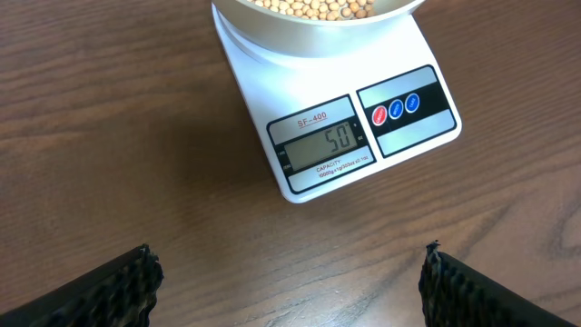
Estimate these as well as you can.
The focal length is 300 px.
Point (507, 257) from point (481, 201), distance?
A: 46 millimeters B: 31 millimeters C: 14 millimeters D: 21 millimeters
Answer:
A
Guess how far point (359, 123) is from the lens.
A: 220 millimeters B: 124 millimeters
Answer:
A
Point (243, 211) is how far from point (472, 102)?
A: 102 millimeters B: 440 millimeters C: 212 millimeters D: 913 millimeters
Answer:
C
Point (472, 102) is how far from the camera?
A: 135 millimeters B: 251 millimeters
Answer:
B
What's the straight distance from point (214, 185) over to point (450, 301)?
A: 174 millimeters B: 104 millimeters
Answer:
A
What's the camera's distance to point (450, 301)?
A: 40 millimeters B: 18 millimeters C: 184 millimeters D: 85 millimeters
Answer:
D
